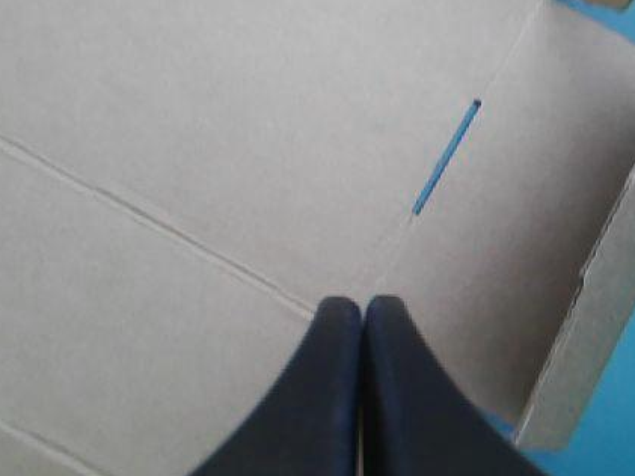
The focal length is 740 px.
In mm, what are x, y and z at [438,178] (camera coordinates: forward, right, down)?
(327, 53, -26)

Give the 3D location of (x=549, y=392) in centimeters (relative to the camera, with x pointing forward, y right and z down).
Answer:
(26.0, 7.9, 5.2)

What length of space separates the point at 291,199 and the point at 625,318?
5.95 inches

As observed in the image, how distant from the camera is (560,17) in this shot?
329mm

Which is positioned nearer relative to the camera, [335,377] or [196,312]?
[335,377]

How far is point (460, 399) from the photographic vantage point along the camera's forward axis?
8.9 centimetres

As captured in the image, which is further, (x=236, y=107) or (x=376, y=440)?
(x=236, y=107)

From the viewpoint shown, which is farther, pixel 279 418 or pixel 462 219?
pixel 462 219

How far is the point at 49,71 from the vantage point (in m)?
0.324

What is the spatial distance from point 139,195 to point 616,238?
19.3 cm

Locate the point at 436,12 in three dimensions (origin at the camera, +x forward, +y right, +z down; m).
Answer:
(0.327, 0.054, -0.102)

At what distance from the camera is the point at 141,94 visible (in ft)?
1.065

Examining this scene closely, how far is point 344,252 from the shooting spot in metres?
0.326

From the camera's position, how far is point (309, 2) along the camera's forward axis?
0.326 metres

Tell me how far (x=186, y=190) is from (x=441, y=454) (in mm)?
260

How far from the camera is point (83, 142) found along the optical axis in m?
0.325

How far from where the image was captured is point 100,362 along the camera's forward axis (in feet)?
1.065

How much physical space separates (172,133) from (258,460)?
0.862 ft

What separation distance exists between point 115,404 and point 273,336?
0.230 ft

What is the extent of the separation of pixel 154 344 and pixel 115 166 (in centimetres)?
7.8

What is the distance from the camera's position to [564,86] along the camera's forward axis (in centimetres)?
32.9
